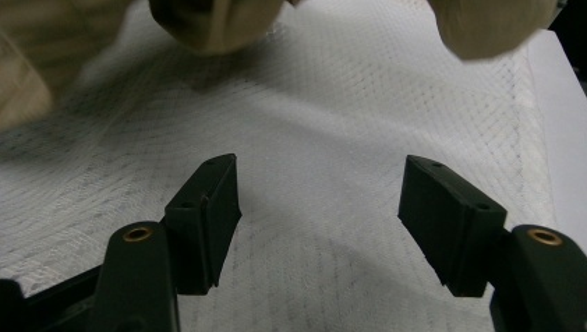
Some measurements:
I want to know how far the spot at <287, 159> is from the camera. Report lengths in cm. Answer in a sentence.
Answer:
The spot at <287, 159> appears at a camera distance of 15.1 centimeters.
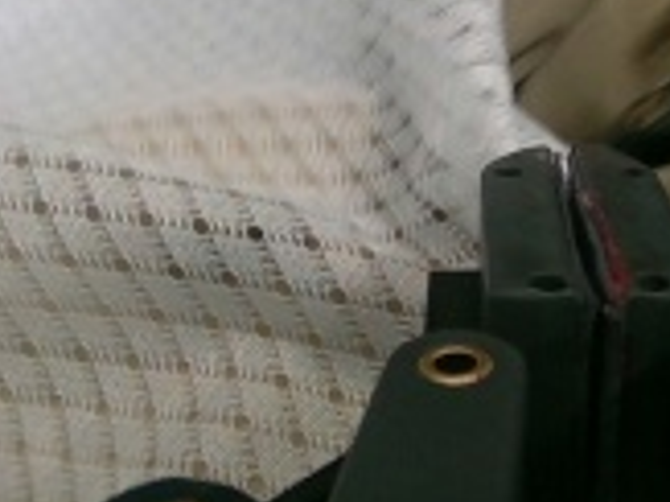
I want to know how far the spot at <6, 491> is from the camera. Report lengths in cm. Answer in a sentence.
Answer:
The spot at <6, 491> appears at a camera distance of 16.5 centimeters.
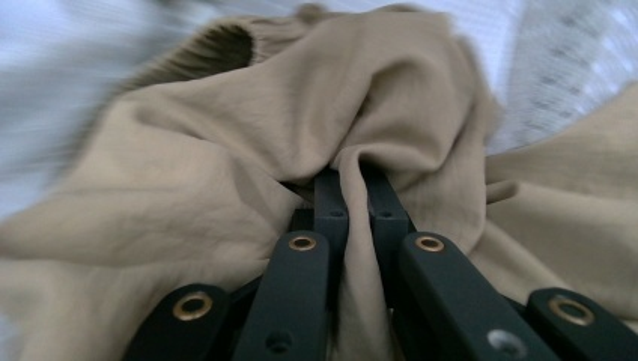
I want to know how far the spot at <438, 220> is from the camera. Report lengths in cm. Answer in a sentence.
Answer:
The spot at <438, 220> appears at a camera distance of 11.5 centimeters.
